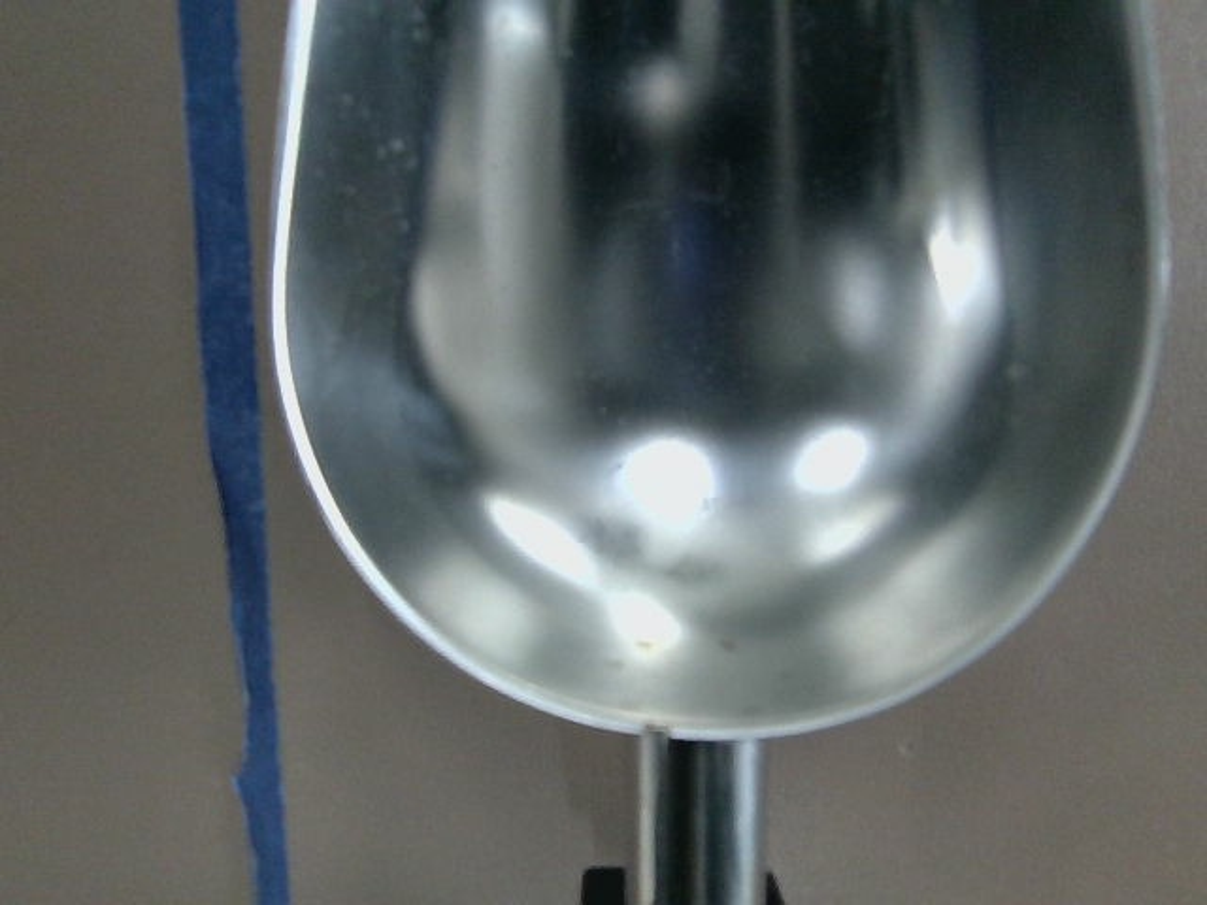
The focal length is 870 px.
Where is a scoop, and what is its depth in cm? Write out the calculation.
Pixel: (713, 330)
Endpoints: (298, 452), (1126, 452)
Size in the image = 1126 − 298 = 828 px
Physical size ≈ 11.8 cm
Depth = focal length × physical size / size in the image = 870 × 11.8 / 828 = 12.4 cm
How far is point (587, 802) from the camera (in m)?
0.167
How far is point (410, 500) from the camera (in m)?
0.123
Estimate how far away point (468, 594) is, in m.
0.121
